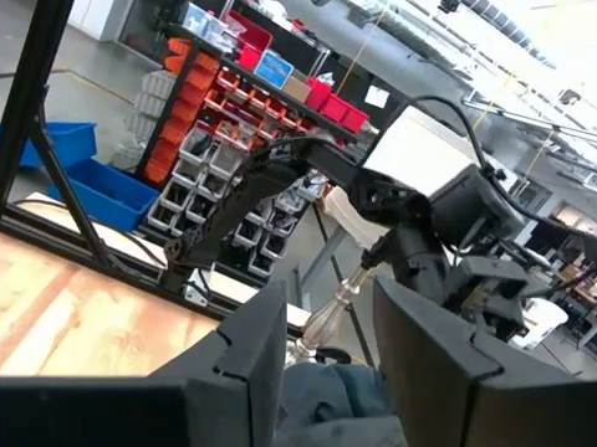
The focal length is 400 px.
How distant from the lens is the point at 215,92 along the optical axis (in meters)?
2.355

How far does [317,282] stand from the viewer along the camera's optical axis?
11.058 ft

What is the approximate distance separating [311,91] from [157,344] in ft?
6.321

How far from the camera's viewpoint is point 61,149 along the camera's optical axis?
226.0cm

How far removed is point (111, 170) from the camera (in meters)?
2.493

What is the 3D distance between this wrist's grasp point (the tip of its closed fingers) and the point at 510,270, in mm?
270

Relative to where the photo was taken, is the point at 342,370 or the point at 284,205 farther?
the point at 284,205

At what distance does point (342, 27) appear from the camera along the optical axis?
495.6cm

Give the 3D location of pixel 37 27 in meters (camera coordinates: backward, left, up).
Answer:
(-0.605, 0.404, 0.303)

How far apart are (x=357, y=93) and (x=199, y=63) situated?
119.10 inches

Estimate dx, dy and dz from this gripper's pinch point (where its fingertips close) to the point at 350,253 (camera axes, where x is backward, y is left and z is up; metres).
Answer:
(-3.896, -0.504, -0.285)

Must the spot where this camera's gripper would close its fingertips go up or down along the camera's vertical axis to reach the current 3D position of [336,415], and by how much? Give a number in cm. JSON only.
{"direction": "down", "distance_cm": 18.3}

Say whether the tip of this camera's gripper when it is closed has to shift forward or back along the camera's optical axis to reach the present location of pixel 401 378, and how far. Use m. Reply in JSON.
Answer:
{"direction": "back", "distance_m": 0.024}

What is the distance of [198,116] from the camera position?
96.94 inches

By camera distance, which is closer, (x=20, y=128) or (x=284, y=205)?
(x=20, y=128)

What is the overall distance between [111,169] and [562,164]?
222.99 inches

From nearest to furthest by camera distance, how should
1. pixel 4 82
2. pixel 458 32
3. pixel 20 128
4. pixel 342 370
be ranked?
pixel 342 370, pixel 20 128, pixel 4 82, pixel 458 32

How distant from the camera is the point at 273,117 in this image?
236.3cm

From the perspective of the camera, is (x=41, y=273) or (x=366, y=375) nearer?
(x=366, y=375)

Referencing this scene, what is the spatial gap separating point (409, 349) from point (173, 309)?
80.8 cm

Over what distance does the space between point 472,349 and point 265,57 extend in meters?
2.355

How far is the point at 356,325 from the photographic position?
3173 millimetres

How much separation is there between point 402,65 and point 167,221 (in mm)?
3994

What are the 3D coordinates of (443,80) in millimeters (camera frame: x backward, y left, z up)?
(-5276, -1896, 1882)

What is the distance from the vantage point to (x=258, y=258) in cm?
266.9

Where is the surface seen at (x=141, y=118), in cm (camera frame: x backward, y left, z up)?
(-282.4, 112.5, 75.0)

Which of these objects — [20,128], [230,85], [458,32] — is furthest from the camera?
[458,32]
